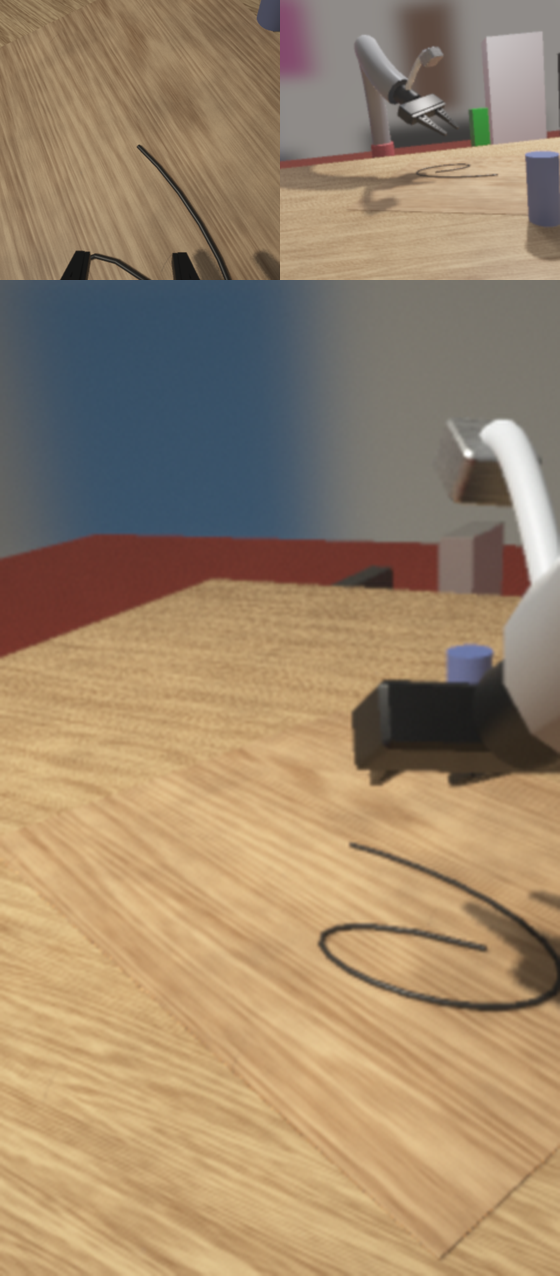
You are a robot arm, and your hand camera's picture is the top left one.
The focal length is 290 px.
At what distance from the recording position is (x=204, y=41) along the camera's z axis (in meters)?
0.30

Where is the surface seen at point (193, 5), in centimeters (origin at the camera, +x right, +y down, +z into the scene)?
(5.9, -14.8, 31.9)

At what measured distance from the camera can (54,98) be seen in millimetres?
295

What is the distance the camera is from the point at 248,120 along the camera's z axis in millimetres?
253

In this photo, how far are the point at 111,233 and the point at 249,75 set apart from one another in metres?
0.19

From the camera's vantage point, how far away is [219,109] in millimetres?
261

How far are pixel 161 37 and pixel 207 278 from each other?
0.752ft

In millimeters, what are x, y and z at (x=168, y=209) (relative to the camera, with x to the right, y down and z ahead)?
(22, 55, 232)

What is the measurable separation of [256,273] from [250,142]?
0.325 feet

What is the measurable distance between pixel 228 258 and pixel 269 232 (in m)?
0.04

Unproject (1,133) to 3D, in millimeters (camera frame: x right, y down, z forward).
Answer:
(-137, -6, 287)

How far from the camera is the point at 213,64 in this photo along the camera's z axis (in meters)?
0.28

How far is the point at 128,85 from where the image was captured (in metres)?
0.29

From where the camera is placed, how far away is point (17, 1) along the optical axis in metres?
0.37

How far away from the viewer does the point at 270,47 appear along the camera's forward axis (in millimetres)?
281

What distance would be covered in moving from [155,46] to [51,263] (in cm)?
22.4

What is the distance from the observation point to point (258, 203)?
0.734 feet
